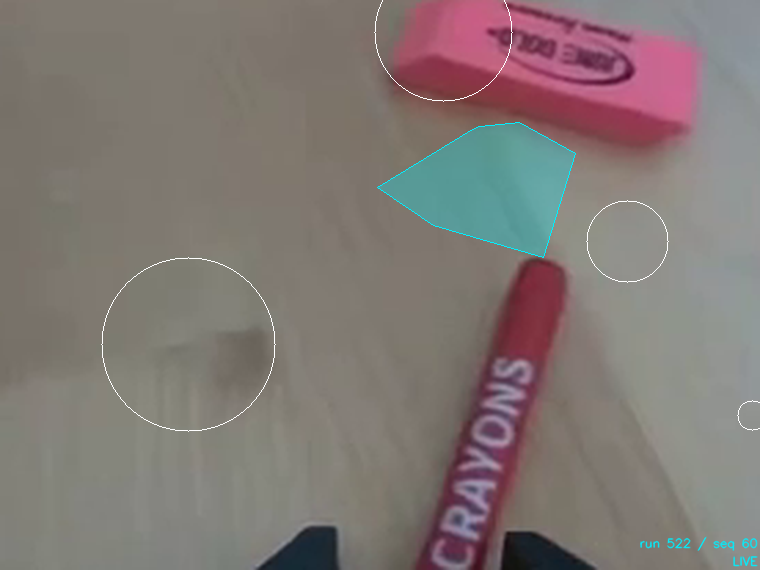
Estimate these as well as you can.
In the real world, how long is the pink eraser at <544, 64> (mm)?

48

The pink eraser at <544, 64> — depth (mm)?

142

